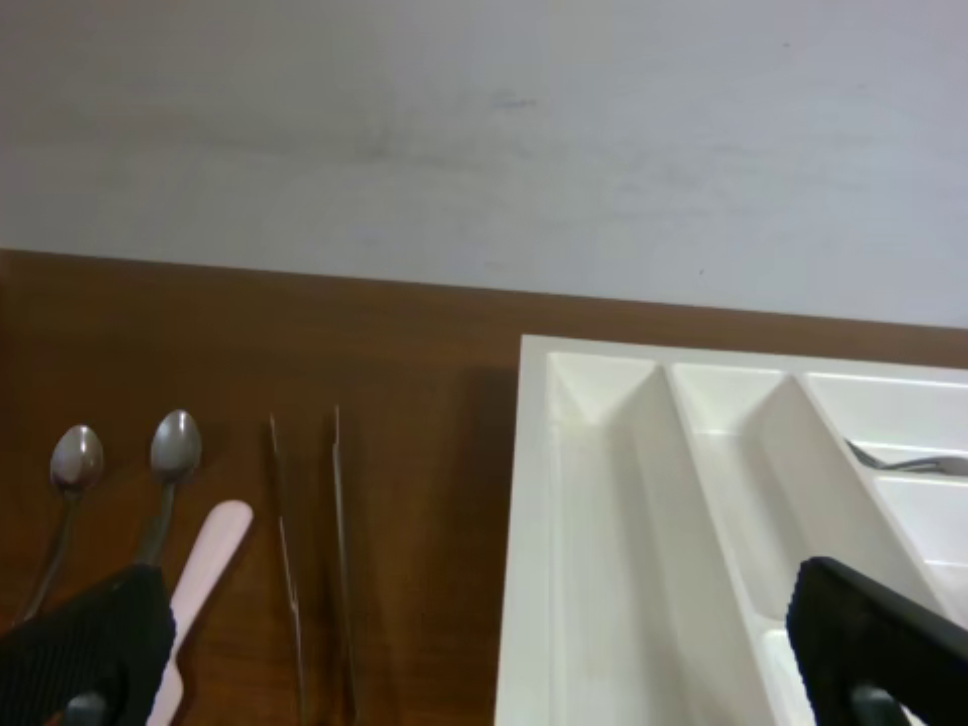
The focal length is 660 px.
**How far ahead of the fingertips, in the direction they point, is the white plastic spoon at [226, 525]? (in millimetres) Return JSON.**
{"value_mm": 192}

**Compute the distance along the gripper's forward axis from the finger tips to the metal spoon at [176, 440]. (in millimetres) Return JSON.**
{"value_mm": 244}

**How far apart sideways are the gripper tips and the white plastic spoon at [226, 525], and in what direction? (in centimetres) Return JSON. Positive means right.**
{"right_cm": -13}

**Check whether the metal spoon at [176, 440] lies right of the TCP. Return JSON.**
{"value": false}

